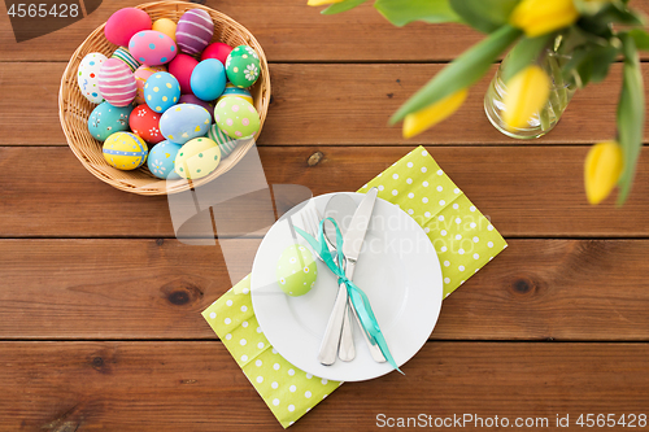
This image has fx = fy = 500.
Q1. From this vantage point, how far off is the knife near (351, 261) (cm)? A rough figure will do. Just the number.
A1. 58

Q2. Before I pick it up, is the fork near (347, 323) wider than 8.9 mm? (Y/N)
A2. Y.

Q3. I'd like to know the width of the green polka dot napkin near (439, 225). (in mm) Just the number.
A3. 161

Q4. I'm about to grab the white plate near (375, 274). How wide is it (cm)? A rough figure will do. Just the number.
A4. 21

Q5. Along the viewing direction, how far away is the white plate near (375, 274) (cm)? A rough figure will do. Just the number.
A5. 58

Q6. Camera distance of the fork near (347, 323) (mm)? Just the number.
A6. 553

